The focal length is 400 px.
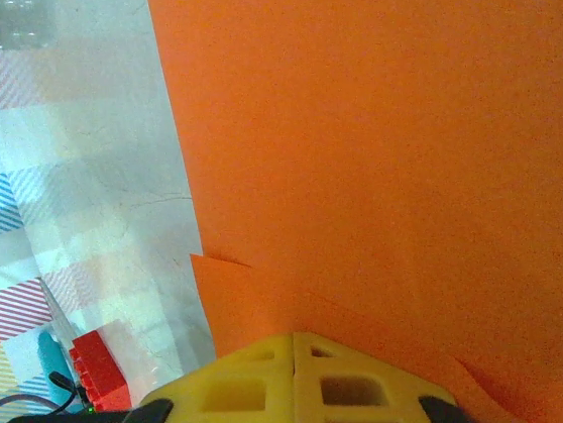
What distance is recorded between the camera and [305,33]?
0.063m

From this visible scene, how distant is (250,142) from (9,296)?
61.1cm

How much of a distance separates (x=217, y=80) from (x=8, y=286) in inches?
23.74

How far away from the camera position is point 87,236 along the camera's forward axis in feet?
0.780

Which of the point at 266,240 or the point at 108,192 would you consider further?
the point at 108,192

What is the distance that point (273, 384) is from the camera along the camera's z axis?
0.223 feet

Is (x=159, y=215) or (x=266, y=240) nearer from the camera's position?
(x=266, y=240)

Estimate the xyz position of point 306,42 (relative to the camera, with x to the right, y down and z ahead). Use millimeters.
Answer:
(4, -27, 63)

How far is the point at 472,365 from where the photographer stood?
60 millimetres

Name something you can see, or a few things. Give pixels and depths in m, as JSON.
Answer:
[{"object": "paper", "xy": [395, 144], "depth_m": 0.056}, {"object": "small red block", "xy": [97, 367], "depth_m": 0.299}]

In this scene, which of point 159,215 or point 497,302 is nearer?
point 497,302

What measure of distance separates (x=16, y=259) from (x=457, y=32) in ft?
2.097

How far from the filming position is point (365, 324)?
74 mm

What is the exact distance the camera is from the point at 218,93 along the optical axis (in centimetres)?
8.6

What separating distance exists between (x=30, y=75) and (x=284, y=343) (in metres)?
0.224

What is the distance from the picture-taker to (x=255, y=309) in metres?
0.103

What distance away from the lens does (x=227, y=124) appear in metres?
0.087

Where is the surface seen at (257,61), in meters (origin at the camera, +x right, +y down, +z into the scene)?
(-0.004, -0.028, 0.073)
